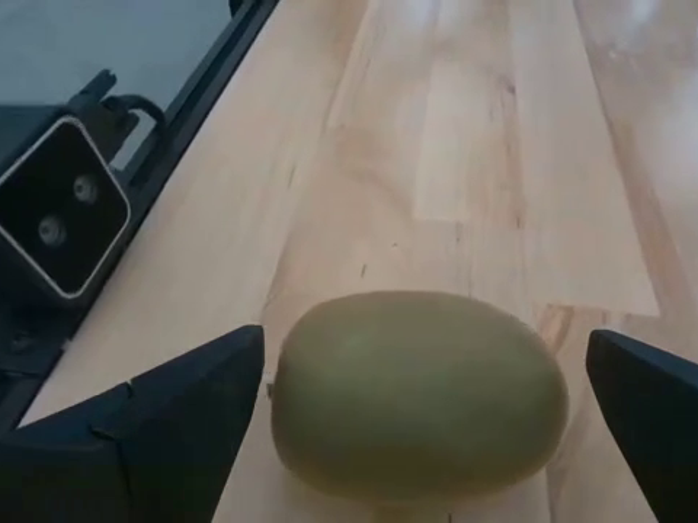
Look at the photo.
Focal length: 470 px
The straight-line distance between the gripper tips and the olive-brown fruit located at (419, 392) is 1.5 cm.
